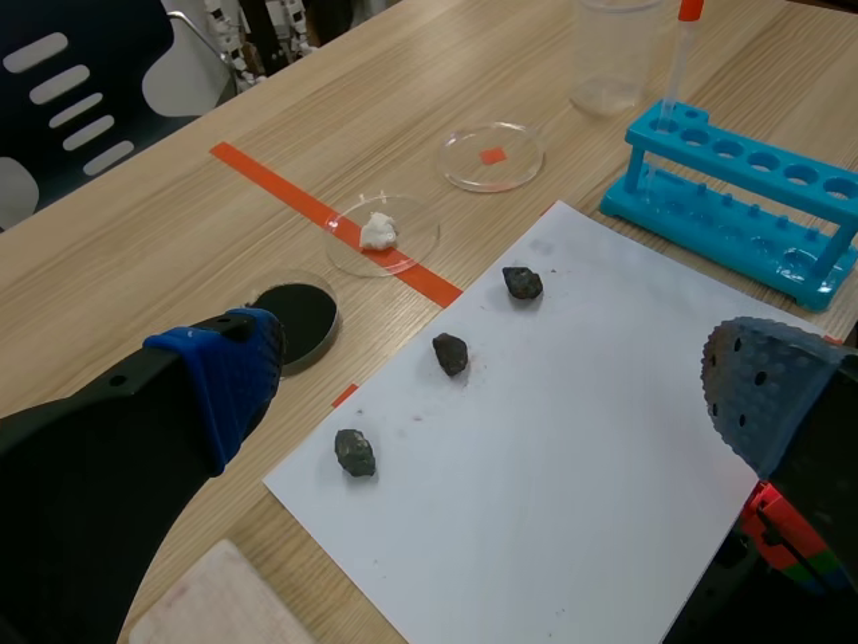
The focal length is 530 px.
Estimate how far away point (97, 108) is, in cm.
101.6
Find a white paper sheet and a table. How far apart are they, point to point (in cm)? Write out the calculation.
White paper sheet: pixel (577, 497), depth ≈ 28.5 cm
Table: pixel (160, 255), depth ≈ 44.0 cm
Offset across the image ≈ 34.4 cm
Depth offset = 44.0 - 28.5 = 15.5 cm
Straight-line distance = √(offset across the image² + depth offset²) = √(34.4² + 15.5²) = 37.7 cm
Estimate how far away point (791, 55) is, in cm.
50.6
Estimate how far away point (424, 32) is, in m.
0.61
